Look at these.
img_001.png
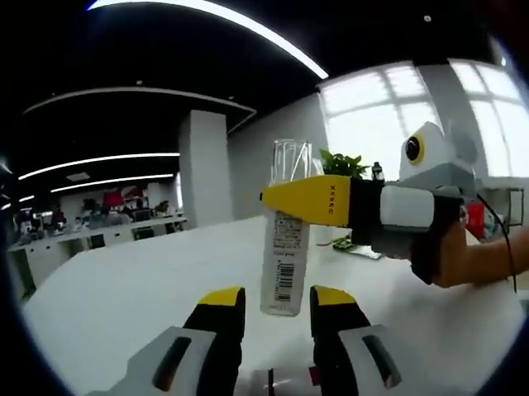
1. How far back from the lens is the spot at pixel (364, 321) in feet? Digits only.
0.2
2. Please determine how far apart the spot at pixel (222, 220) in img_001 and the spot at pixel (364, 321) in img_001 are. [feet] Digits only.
9.5
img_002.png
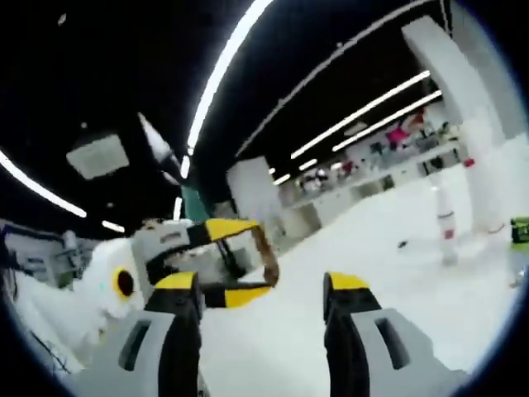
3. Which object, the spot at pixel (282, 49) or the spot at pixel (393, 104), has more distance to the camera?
spot at pixel (393, 104)
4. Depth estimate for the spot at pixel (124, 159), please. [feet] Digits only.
7.4
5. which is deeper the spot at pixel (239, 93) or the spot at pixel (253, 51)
spot at pixel (239, 93)
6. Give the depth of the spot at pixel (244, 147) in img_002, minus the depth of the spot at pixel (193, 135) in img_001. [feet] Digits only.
6.8
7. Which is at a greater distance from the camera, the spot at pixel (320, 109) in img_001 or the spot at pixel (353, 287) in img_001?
spot at pixel (320, 109) in img_001
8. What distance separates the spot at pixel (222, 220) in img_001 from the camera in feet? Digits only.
9.3
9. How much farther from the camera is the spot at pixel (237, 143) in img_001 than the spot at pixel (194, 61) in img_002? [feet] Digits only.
6.7
